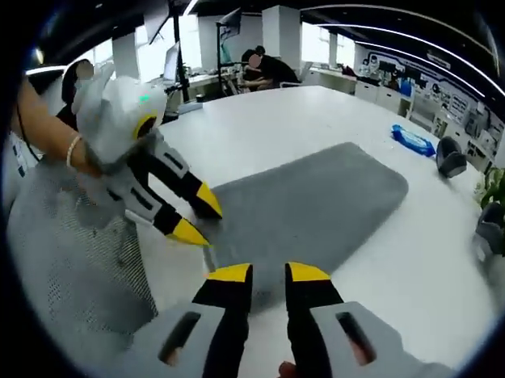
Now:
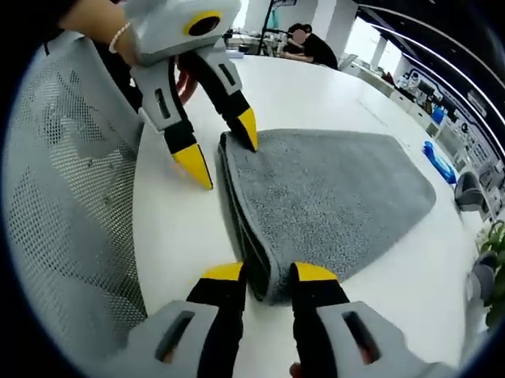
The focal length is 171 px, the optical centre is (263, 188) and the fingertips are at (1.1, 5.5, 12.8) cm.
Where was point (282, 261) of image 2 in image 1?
[260, 286]
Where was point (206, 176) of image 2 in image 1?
[201, 238]
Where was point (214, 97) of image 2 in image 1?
[170, 183]
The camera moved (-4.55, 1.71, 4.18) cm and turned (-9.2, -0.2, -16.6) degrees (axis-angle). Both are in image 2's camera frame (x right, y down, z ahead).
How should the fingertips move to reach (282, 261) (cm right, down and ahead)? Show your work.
In image 1: (260, 286)
Lens distortion: too large to triangulate
Depth by eye ≈ 11.6 cm
Right of the camera ≈ 1.4 cm
Down from the camera ≈ 5.3 cm
From the fingertips = (right, down, depth) - fingertips = (1.4, 5.3, 11.6) - (1.1, 5.5, 12.8) = (0.3, -0.2, -1.2) cm
If I closed now, would that point be between the fingertips? yes
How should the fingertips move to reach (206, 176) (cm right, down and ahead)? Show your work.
In image 1: (201, 238)
Lens distortion: too large to triangulate
Depth by eye ≈ 15.1 cm
Right of the camera ≈ -5.2 cm
Down from the camera ≈ -1.1 cm
From the fingertips = (right, down, depth) - fingertips = (-5.2, -1.1, 15.1) - (1.1, 5.5, 12.8) = (-6.3, -6.6, 2.3) cm
If I closed now, would that point be between the fingertips? no
